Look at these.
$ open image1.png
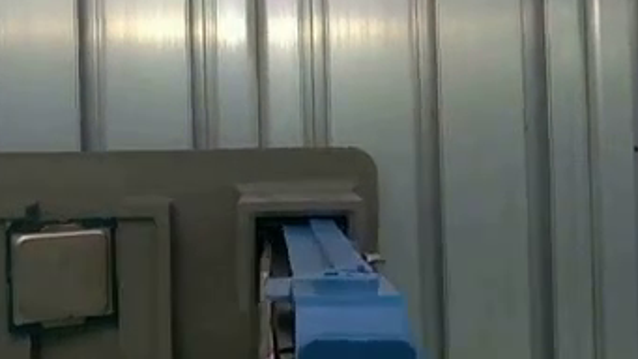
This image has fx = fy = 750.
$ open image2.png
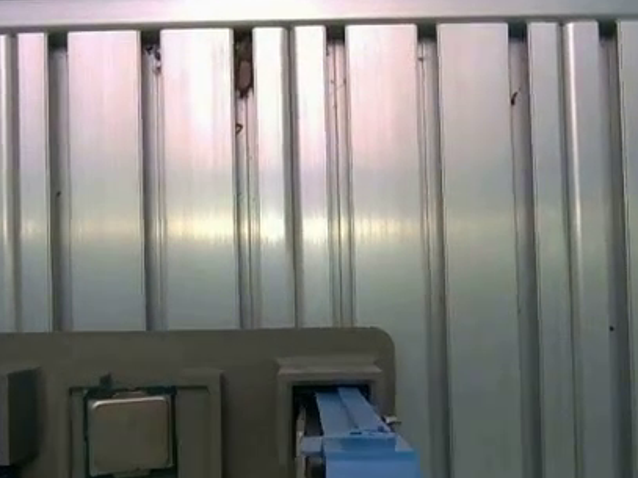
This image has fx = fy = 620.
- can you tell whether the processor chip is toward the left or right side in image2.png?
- left
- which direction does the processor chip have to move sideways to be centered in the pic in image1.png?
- right
